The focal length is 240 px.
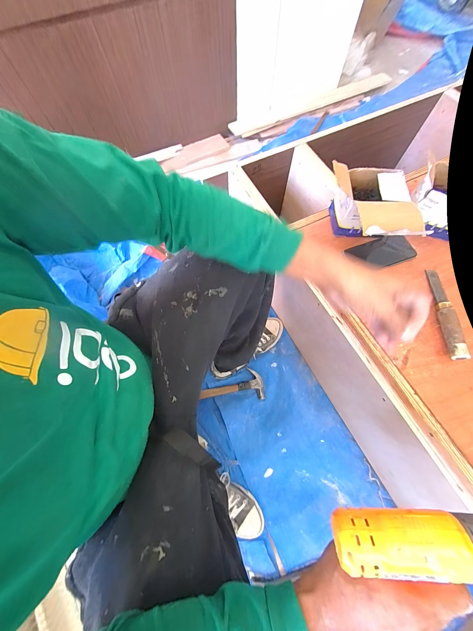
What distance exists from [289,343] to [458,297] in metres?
0.446

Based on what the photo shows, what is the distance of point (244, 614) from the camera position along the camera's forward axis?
0.246 metres

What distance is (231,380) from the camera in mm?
775

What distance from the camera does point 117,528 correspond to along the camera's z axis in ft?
1.074

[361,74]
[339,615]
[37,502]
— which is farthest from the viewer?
[361,74]

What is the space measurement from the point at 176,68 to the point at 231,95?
0.799 feet

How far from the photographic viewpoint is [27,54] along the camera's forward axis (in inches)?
28.54

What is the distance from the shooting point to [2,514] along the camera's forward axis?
6.59 inches

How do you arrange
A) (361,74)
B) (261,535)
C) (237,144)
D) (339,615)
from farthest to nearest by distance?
(361,74), (237,144), (261,535), (339,615)

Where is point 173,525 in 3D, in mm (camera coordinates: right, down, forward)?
(-86, 286, 322)

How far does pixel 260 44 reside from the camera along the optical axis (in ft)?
3.027

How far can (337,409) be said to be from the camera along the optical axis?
2.321ft

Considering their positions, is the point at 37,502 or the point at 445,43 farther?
the point at 445,43

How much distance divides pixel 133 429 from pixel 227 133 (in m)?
1.350

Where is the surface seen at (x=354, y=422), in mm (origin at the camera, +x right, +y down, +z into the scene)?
(323, 294, 648)

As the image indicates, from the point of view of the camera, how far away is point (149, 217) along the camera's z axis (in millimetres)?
273

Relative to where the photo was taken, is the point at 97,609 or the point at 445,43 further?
the point at 445,43

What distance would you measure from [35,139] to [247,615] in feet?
1.580

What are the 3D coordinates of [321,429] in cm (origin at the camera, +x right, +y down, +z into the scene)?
(25.2, 33.6, 69.9)

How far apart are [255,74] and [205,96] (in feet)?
0.745

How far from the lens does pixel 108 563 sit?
1.019 ft

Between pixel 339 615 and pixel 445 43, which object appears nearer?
pixel 339 615

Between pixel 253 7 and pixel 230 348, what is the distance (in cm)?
119.9
